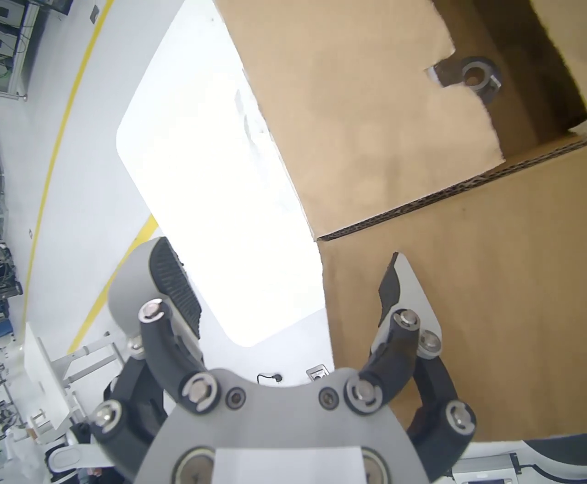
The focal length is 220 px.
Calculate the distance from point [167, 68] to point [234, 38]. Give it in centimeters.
35.1 cm.
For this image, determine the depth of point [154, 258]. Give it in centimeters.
9.0 cm.
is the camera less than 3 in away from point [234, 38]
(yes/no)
No.
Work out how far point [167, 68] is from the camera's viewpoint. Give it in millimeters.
406 mm.
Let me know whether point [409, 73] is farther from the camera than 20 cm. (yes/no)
No.
